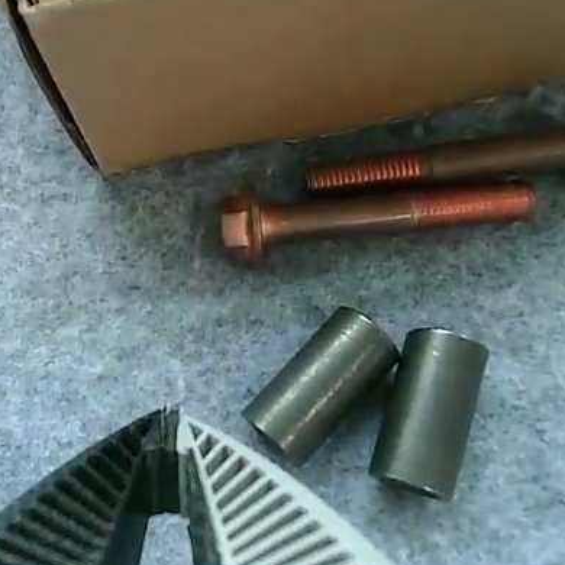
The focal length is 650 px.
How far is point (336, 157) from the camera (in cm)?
16.6
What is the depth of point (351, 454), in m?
0.148
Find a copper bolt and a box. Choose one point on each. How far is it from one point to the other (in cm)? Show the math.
Copper bolt: at (254, 225), depth ≈ 15.0 cm
Box: at (154, 70), depth ≈ 13.1 cm
Gap across the image ≈ 3.5 cm
Depth gap = 15.0 - 13.1 = 1.9 cm
Total distance = sqrt(gap across the image^2 + depth gap^2) = sqrt(3.5^2 + 1.9^2) = 4.0 cm
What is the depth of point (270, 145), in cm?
16.9
